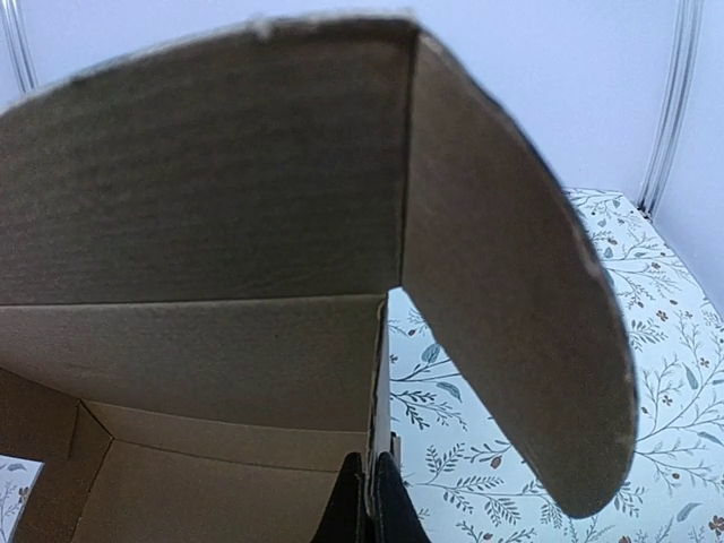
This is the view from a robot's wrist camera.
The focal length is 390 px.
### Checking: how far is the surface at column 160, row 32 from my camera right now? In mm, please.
490 mm

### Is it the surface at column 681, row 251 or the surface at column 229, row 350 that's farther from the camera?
the surface at column 681, row 251

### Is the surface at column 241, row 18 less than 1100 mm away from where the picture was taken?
yes

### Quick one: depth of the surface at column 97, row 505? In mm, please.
225 mm

